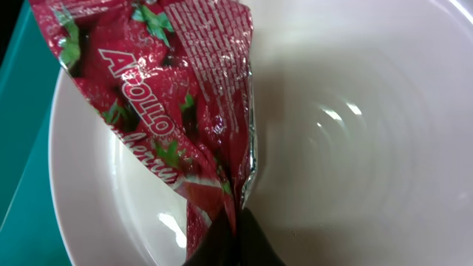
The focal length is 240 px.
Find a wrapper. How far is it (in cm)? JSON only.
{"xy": [151, 55], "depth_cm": 7.6}
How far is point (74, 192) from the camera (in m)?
0.100
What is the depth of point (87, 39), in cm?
7.0
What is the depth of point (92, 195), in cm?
10.3
